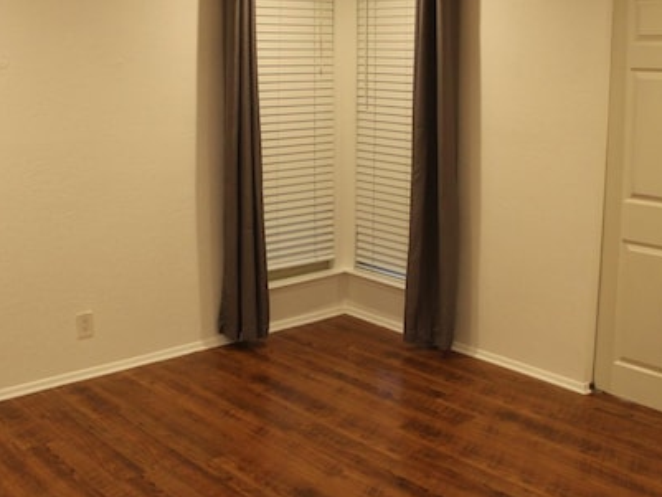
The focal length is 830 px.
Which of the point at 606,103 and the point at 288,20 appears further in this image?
the point at 288,20

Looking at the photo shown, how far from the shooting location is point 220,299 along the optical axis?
16.5 ft

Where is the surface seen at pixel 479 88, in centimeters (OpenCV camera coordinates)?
(83, -90, 463)

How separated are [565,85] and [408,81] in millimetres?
1098

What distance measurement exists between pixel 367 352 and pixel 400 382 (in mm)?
492

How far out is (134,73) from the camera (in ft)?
14.6

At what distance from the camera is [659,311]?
4091mm

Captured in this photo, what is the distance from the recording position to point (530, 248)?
4527 millimetres

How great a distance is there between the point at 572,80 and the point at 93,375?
299 centimetres

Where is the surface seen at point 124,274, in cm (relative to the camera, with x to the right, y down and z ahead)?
(-116, 15, 461)

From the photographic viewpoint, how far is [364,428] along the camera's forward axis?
399 cm

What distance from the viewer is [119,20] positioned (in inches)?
171

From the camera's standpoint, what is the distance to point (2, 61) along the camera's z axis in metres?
3.98

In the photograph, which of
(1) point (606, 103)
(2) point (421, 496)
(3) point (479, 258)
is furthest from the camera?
(3) point (479, 258)

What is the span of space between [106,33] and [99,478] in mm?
2256

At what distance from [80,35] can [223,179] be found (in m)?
1.14

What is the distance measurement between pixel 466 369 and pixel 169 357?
67.4 inches

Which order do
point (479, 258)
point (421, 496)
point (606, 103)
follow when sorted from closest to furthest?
point (421, 496) → point (606, 103) → point (479, 258)

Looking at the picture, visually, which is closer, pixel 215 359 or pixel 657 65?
pixel 657 65

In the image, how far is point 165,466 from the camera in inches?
142

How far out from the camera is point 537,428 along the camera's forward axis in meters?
3.98

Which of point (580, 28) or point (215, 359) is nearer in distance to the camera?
point (580, 28)

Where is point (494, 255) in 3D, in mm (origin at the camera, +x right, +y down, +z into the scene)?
(927, 36, 4716)
